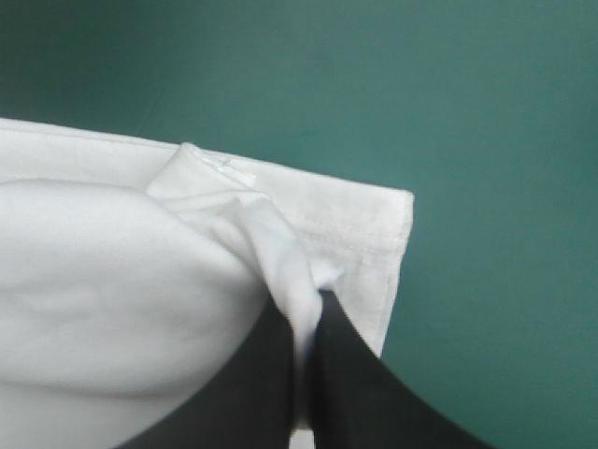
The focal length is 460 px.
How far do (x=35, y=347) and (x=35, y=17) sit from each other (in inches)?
4.14

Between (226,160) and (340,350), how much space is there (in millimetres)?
84

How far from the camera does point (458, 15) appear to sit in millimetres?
162

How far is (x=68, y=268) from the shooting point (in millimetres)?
139

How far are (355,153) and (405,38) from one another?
0.04 metres

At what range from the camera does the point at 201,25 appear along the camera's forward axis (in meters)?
0.16

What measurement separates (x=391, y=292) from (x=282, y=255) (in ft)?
0.18

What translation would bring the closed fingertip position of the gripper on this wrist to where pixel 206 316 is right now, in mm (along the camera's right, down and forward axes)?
(-29, 3, 19)

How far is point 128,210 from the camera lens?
0.456ft

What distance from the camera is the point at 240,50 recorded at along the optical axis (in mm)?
158

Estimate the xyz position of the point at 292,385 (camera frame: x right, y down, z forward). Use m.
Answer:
(-0.001, 0.039, 0.099)

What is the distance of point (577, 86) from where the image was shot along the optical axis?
0.17 meters

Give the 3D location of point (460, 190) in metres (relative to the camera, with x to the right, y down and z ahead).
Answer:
(0.057, -0.004, 0.164)

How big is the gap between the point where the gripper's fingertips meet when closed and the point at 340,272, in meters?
0.03

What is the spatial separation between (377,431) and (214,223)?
89 millimetres

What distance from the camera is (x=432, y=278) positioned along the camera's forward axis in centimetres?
16.4

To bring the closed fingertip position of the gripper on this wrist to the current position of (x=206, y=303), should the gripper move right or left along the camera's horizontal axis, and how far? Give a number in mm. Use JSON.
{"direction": "left", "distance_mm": 29}

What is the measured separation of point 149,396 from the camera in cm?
14.5

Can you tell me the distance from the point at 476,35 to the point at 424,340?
0.356ft

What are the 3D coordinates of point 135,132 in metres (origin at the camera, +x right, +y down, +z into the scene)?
(-0.055, -0.024, 0.155)

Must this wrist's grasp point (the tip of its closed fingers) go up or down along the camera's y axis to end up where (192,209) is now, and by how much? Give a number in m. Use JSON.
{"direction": "up", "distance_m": 0.030}

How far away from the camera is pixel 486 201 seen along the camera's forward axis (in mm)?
164
